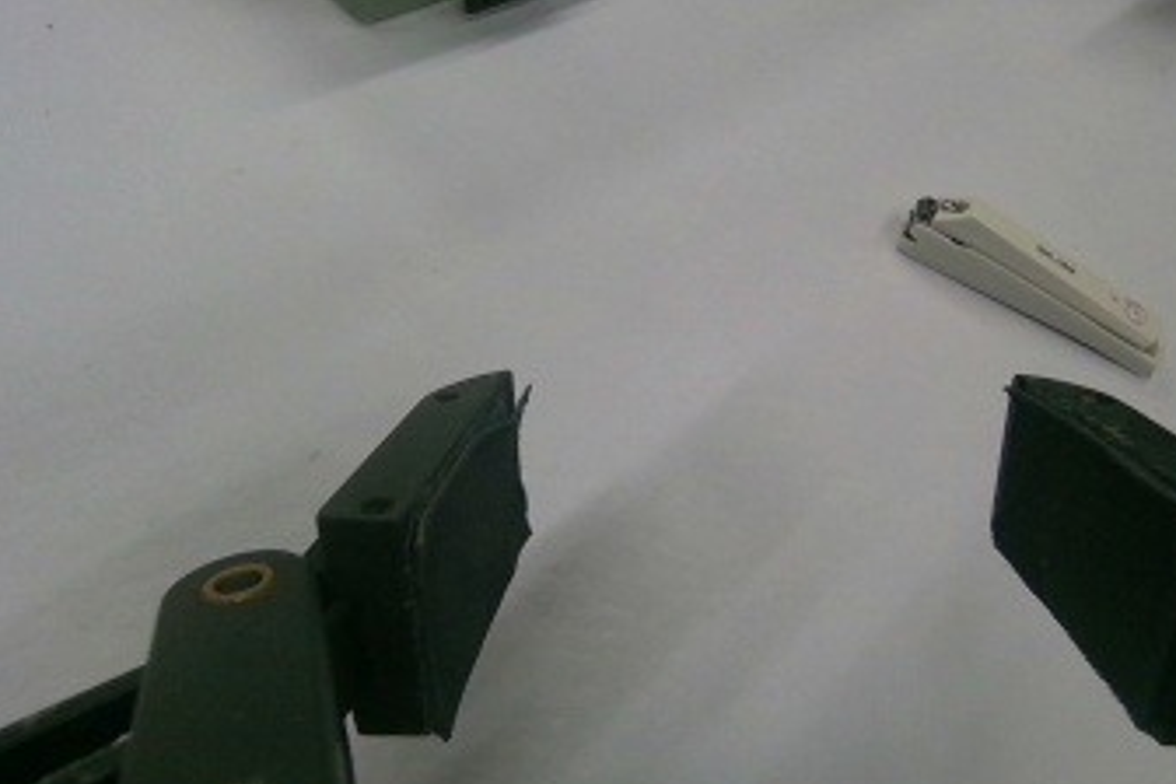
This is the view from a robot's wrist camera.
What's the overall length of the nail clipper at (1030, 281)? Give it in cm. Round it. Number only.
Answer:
7
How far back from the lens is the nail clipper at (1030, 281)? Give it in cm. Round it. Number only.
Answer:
18
